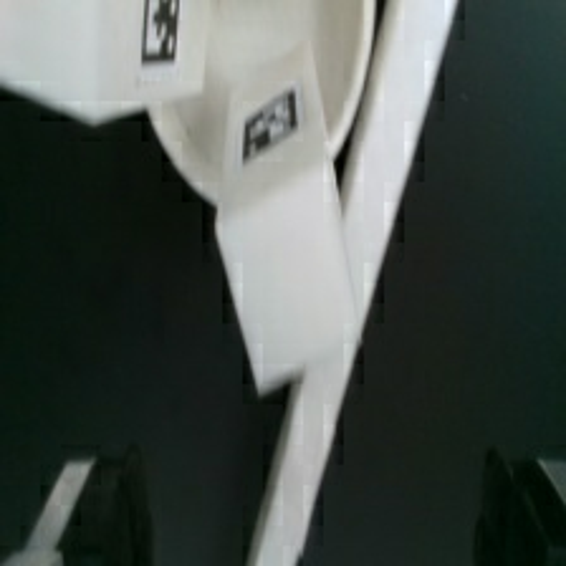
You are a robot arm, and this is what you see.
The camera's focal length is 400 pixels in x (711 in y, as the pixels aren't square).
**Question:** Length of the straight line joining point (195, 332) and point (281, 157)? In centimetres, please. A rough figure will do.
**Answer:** 12 centimetres.

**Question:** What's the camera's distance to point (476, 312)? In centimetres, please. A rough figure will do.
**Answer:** 21 centimetres.

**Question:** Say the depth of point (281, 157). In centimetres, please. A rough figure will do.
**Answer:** 12 centimetres.

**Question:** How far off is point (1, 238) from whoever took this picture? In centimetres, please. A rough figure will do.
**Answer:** 22 centimetres.

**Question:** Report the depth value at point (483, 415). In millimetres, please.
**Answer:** 227 millimetres.

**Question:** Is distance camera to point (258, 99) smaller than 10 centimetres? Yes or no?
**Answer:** No.

